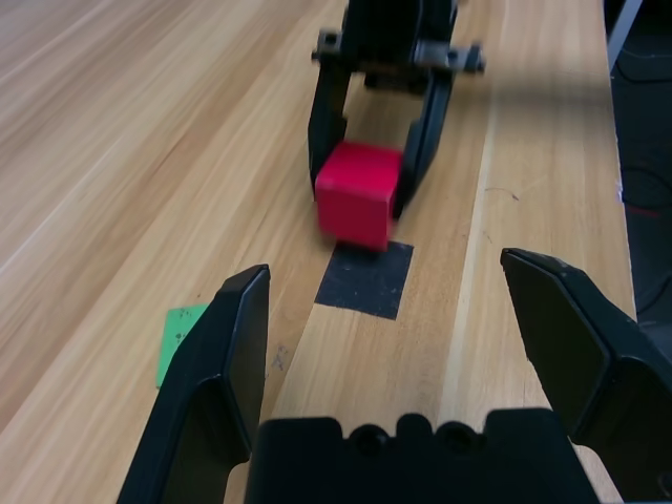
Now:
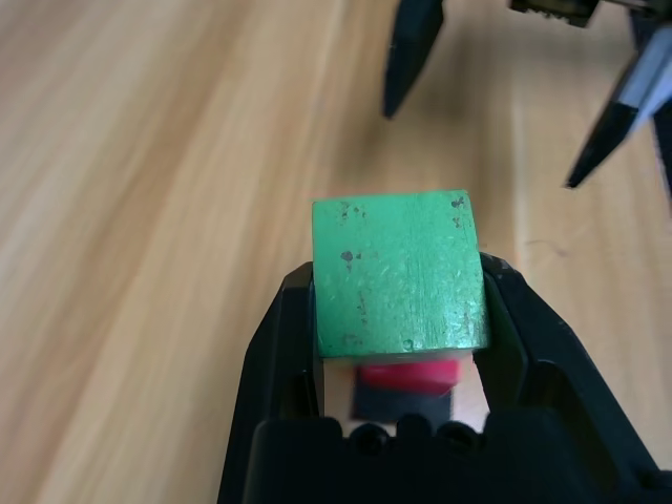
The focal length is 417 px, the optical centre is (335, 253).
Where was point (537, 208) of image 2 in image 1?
[499, 166]
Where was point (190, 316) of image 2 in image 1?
[205, 226]
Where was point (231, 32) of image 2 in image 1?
[272, 45]
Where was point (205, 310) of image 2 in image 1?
[217, 223]
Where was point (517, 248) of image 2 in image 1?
[477, 193]
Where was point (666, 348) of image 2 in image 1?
[597, 268]
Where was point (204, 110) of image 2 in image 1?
[241, 95]
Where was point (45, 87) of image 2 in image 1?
[128, 79]
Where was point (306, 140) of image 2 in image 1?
hidden
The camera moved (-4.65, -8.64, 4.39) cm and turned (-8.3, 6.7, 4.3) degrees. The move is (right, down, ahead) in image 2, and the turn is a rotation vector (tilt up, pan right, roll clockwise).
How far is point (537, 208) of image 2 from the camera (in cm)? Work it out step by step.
Match in image 1: (499, 166)
Lens distortion: small
Without the rotation = (499, 166) rotated by (8.3, -6.7, -4.3) degrees = (441, 95)
Disparity in y = 95 - 208 = -113 px
Pixels from centre = 95 - 253 = -158 px
Depth = (focal length * move down - pixels from centre * move ahead) / disparity = (417 * (-8.64) - (-158) * 4.39) / (-113) = (-3602.88 - (-693.62)) / (-113) = -2909.26 / (-113) = 25.7 cm
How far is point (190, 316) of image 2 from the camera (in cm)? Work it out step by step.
Match in image 1: (205, 226)
Lens distortion: small
Without the rotation = (205, 226) rotated by (8.3, -6.7, -4.3) degrees = (142, 174)
Disparity in y = 174 - 316 = -142 px
Pixels from centre = 174 - 253 = -79 px
Depth = (focal length * move down - pixels from centre * move ahead) / disparity = (417 * (-8.64) - (-79) * 4.39) / (-142) = (-3602.88 - (-346.81)) / (-142) = -3256.07 / (-142) = 22.9 cm
